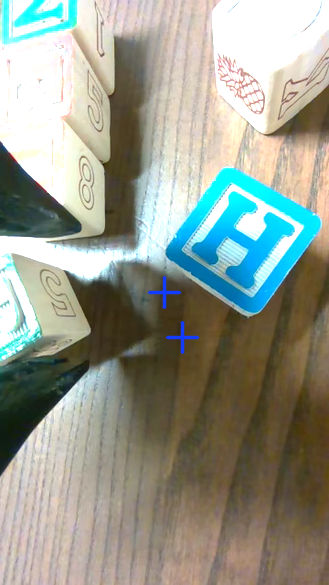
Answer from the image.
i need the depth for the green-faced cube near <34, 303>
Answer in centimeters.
It's roughly 8.5 centimeters from the lens.

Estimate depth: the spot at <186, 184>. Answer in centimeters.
11.4 centimeters or so.

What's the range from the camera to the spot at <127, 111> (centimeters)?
I'd say 12.4 centimeters.

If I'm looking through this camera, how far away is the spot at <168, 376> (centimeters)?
10.8 centimeters or so.

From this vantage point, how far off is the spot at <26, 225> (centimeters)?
8.1 centimeters.

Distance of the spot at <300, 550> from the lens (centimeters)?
About 9.3 centimeters from the camera.

